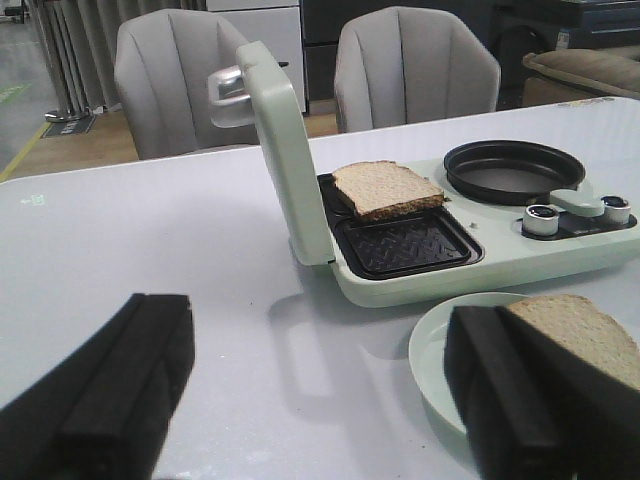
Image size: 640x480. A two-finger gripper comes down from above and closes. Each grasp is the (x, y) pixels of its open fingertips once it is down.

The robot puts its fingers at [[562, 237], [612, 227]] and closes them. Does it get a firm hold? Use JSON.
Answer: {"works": true}

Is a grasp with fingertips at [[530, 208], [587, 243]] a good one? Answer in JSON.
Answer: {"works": true}

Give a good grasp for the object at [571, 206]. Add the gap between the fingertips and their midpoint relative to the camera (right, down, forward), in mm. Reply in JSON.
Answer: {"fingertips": [[512, 217], [611, 233]], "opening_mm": 90, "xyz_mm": [243, 7, 501]}

